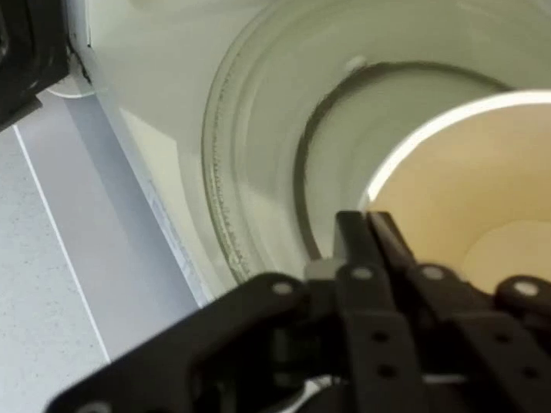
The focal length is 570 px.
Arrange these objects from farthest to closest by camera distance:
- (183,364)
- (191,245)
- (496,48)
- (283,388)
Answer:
1. (496,48)
2. (191,245)
3. (283,388)
4. (183,364)

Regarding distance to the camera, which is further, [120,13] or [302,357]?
[120,13]

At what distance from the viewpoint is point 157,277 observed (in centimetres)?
28.4

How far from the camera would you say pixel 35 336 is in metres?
0.741

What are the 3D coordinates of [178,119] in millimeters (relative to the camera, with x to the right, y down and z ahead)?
(-47, -42, 268)

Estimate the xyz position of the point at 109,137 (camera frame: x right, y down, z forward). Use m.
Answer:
(-0.092, -0.038, 0.309)

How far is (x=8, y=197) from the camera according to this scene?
810mm

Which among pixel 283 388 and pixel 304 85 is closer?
pixel 283 388

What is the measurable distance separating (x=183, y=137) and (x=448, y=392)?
0.638 ft

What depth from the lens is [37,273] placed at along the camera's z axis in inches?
30.56

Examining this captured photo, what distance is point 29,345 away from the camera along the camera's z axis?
73.5cm

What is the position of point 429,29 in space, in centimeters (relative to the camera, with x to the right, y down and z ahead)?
(9.0, -10.4, 33.1)

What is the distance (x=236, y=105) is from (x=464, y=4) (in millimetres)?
170

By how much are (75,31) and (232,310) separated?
215 mm

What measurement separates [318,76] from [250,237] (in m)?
0.104

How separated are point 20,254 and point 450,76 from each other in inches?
26.08

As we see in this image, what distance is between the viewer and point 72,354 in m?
0.743

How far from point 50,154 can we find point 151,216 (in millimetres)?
64

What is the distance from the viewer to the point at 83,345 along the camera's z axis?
75.2cm

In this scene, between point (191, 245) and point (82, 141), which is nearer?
point (191, 245)

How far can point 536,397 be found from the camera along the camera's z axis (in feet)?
0.274

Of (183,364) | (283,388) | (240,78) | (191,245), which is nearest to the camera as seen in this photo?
(183,364)

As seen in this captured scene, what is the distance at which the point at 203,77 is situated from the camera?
0.919 feet
